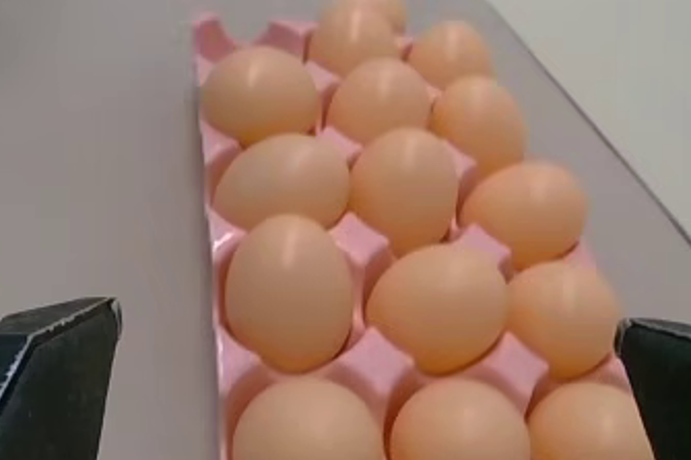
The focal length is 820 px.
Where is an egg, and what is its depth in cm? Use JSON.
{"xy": [287, 289], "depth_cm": 23.6}
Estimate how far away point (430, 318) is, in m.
0.243
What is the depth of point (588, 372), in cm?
26.4
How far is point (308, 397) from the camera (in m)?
0.216
